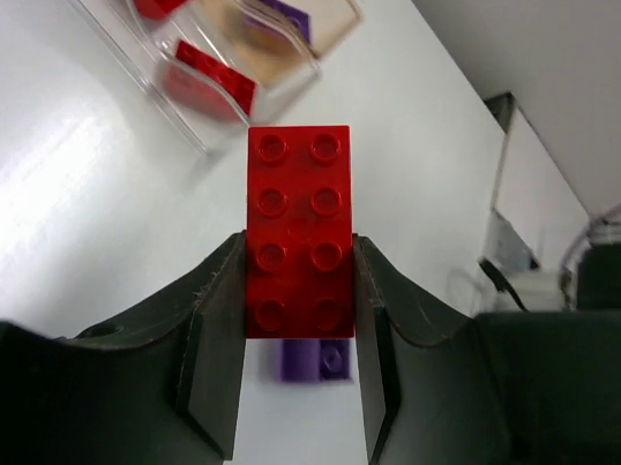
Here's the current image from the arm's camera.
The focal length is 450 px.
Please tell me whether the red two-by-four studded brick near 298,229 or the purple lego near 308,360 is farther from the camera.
the purple lego
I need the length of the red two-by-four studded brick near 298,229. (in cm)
6.1 centimeters
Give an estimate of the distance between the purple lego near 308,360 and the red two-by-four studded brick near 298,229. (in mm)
187 millimeters
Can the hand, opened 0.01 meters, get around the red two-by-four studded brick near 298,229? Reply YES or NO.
NO
